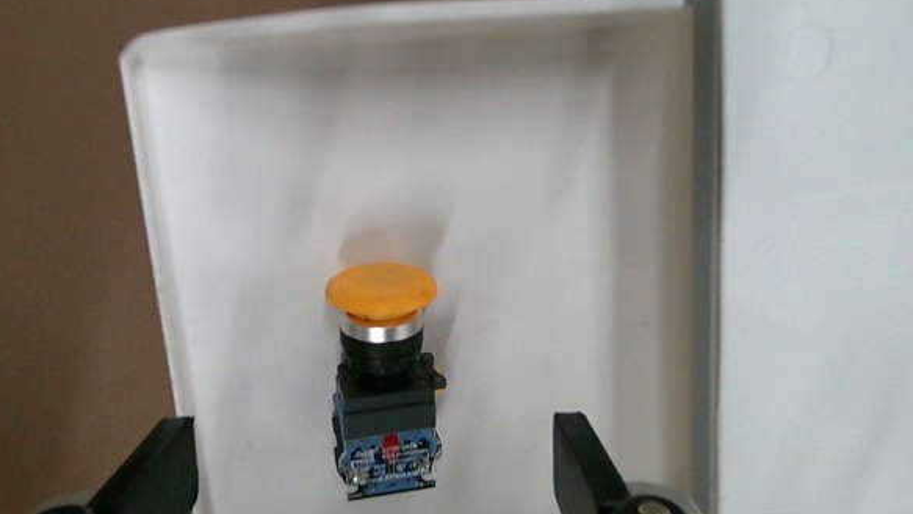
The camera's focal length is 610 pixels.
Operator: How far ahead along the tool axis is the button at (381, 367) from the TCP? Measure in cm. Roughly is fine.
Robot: 5
